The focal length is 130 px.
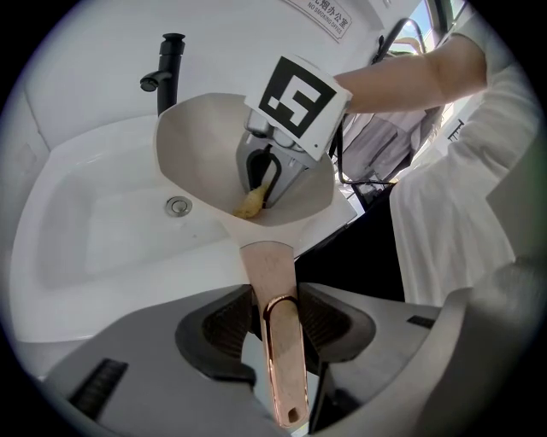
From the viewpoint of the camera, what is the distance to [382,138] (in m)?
0.399

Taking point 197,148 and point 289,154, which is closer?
point 289,154

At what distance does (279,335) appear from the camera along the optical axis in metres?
0.095

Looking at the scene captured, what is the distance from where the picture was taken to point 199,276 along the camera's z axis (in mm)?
201

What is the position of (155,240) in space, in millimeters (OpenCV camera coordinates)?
(-237, 44, 201)

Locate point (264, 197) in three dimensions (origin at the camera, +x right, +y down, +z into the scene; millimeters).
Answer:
(-16, -32, 195)

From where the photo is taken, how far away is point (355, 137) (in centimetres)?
51.7

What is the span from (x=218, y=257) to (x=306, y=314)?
0.192 m

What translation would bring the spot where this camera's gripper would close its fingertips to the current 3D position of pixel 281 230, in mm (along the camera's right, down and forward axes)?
(-1, -40, 23)

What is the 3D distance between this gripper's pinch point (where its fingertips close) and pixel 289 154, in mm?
134

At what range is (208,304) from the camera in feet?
0.211

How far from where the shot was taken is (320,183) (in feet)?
0.807

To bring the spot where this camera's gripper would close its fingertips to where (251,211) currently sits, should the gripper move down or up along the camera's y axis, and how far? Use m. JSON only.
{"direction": "up", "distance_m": 0.063}

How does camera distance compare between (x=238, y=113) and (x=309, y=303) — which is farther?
(x=238, y=113)

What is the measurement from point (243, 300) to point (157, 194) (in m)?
0.317

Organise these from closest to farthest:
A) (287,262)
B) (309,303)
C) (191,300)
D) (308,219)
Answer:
(191,300), (309,303), (287,262), (308,219)

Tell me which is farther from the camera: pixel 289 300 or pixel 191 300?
pixel 289 300

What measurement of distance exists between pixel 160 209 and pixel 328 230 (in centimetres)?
35.9

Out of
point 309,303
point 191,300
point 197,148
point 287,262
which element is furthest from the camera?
point 197,148

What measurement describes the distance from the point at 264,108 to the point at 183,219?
10.25 inches

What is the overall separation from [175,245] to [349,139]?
83.2 centimetres

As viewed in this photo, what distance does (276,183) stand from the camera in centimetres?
17.4

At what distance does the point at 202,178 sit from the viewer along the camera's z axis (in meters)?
0.203

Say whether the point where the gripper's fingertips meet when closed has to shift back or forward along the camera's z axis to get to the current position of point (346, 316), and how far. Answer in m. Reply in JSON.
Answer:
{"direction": "back", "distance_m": 0.058}

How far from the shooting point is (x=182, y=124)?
0.158 m

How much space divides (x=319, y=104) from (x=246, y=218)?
15.7 cm

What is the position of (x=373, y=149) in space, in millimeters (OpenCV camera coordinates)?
(445, -311, 458)
